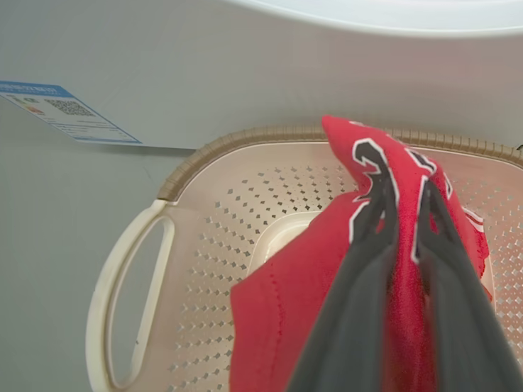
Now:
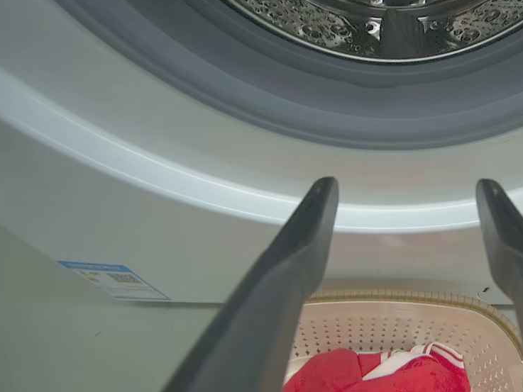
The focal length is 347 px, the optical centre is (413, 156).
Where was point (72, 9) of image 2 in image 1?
out of view
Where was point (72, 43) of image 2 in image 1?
out of view
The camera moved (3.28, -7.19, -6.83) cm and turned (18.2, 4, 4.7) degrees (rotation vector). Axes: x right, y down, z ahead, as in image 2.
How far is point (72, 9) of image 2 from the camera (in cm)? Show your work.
Match in image 1: out of view, so can't triangulate
Estimated depth ≈ 13.3 cm
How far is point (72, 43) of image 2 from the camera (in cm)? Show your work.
Match in image 1: out of view, so can't triangulate
Estimated depth ≈ 14.6 cm
